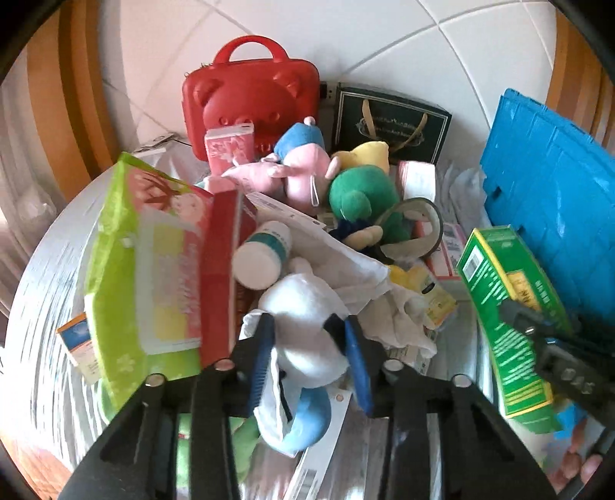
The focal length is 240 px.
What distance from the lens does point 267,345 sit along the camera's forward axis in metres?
0.099

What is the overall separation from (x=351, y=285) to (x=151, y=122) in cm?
81.3

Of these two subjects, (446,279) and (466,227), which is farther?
(466,227)

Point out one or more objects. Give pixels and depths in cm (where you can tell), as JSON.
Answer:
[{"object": "blue plastic crate", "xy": [554, 204]}, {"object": "white bottle", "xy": [263, 256], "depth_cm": 13.7}, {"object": "red bear case", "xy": [250, 104], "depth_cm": 37.2}, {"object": "green wipes pack", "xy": [142, 277], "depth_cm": 11.0}, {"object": "white plush toy", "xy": [304, 312], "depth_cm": 11.8}, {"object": "dark gift bag", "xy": [388, 123], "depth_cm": 44.6}]

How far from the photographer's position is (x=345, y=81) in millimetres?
486

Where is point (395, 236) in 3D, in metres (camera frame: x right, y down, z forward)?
(0.120, -0.031, 0.303)

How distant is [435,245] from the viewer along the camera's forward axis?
27.0 centimetres

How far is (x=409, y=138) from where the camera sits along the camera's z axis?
0.456 meters

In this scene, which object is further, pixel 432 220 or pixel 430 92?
pixel 430 92

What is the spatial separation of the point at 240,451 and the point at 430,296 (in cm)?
24.1

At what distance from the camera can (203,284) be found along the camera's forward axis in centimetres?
15.5

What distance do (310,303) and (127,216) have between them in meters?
0.113

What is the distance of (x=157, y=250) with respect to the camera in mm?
123

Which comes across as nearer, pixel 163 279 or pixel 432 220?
pixel 163 279

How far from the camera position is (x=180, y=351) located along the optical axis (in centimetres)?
12.9

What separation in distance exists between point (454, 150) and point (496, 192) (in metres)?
0.350

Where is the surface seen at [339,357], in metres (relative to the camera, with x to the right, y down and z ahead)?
(0.018, 0.052, 0.117)

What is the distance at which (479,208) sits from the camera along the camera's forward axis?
415 millimetres
